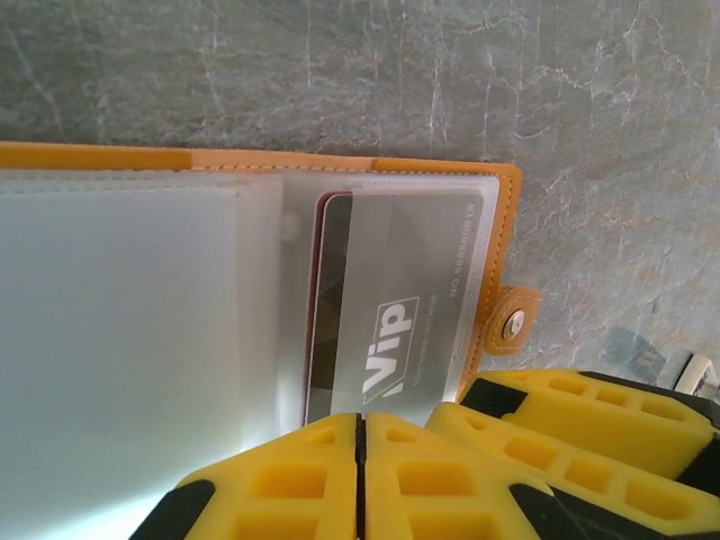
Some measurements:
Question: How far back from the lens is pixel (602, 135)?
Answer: 168 millimeters

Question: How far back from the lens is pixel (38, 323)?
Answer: 76 millimeters

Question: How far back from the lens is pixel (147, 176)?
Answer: 77 millimeters

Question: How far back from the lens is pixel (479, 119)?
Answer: 126 millimeters

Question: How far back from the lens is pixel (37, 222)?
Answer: 70 millimeters

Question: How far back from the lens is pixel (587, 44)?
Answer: 144 millimeters

